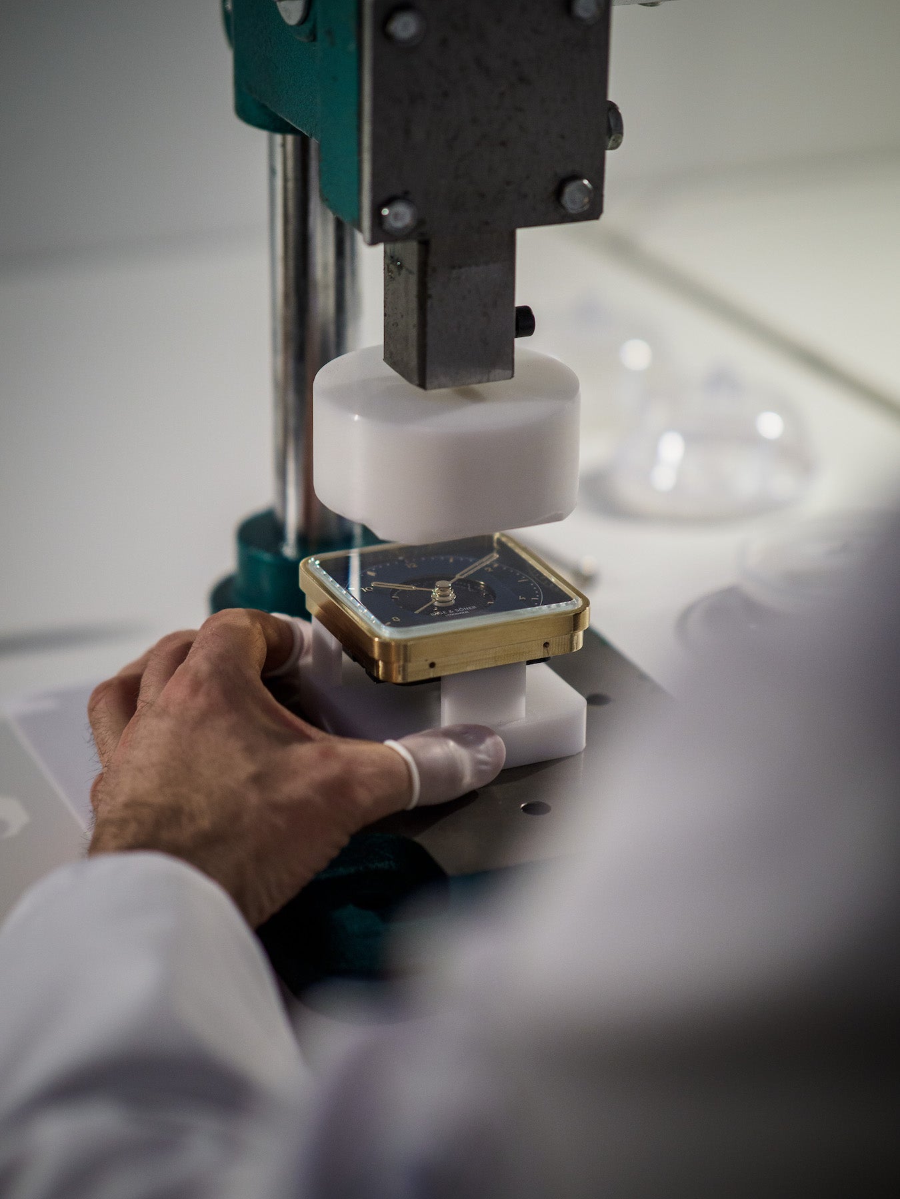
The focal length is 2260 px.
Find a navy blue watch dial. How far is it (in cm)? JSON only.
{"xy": [443, 581], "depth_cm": 71.8}
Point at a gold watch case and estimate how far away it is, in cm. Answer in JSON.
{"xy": [444, 627], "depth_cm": 68.5}
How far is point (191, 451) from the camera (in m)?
1.074
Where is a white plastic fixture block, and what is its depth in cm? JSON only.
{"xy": [445, 701], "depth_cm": 70.2}
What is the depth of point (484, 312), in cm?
64.6
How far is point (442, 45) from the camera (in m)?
0.603
